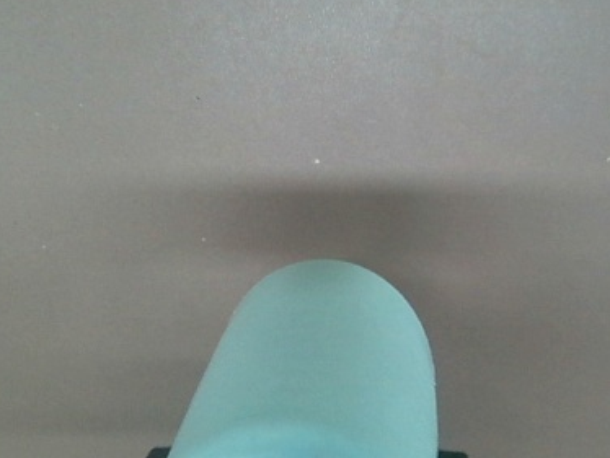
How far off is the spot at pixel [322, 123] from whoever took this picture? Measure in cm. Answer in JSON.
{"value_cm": 26}
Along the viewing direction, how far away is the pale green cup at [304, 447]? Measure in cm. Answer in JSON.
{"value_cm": 11}
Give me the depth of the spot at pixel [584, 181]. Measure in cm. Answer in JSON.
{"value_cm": 25}
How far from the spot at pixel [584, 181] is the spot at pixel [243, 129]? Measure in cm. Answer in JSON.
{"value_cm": 14}
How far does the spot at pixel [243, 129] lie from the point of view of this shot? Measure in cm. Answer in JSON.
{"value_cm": 26}
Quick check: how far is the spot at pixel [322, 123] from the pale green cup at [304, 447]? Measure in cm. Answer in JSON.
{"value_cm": 17}
